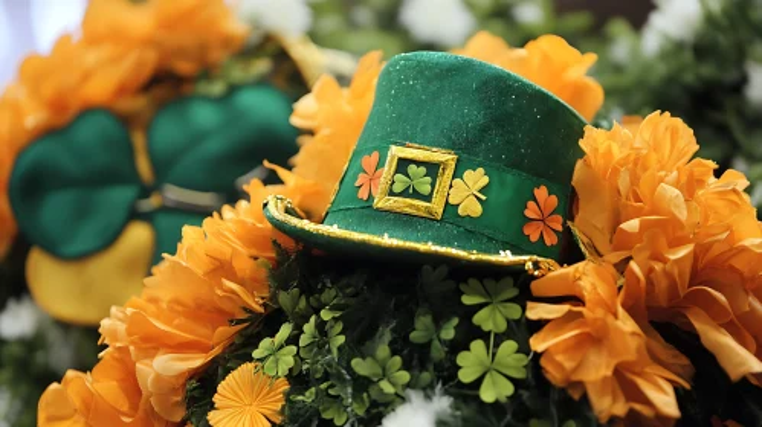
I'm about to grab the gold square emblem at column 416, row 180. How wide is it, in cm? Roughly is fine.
about 4 cm

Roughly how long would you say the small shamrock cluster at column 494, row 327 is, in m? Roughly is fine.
about 0.05 m

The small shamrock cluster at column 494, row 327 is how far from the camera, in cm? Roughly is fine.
about 57 cm

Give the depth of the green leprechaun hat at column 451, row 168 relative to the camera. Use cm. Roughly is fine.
about 61 cm

